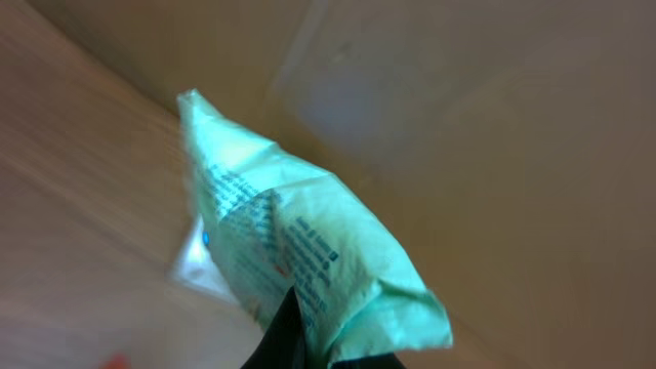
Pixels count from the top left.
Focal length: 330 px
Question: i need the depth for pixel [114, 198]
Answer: That's 14.5 in.

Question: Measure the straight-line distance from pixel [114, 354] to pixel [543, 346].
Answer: Close to 21.6 in.

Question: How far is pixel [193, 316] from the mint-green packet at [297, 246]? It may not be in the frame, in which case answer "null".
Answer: About 12.6 in, straight-line.

